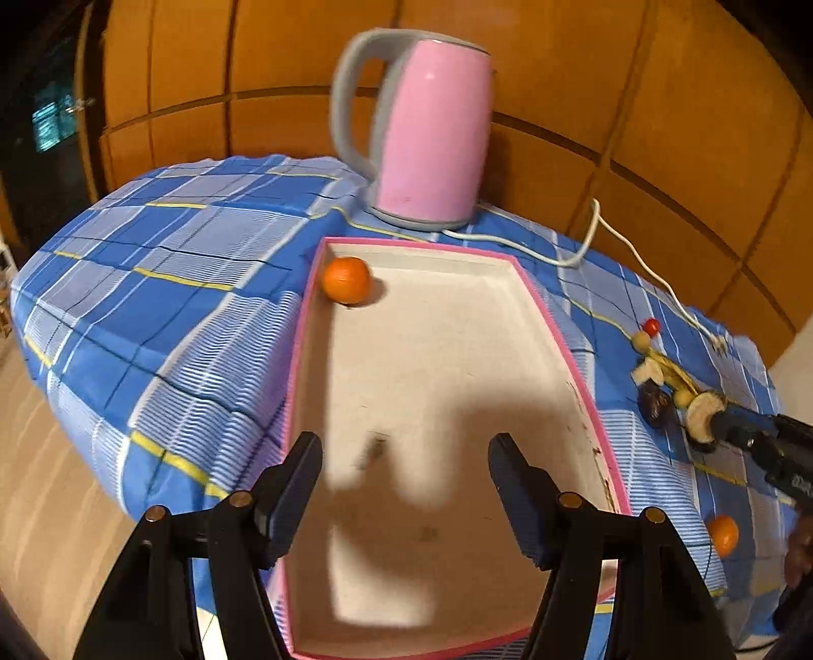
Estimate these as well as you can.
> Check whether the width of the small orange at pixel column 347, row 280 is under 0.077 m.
Yes
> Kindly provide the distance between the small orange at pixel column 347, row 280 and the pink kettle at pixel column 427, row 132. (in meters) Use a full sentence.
The estimated distance from the pink kettle at pixel column 427, row 132 to the small orange at pixel column 347, row 280 is 0.193 m.
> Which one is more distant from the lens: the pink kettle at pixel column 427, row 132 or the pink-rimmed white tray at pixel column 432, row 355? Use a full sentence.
Of the pink kettle at pixel column 427, row 132 and the pink-rimmed white tray at pixel column 432, row 355, the more remote from the camera is the pink kettle.
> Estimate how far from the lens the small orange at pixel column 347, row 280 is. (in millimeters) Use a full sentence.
The small orange at pixel column 347, row 280 is at a depth of 226 mm.
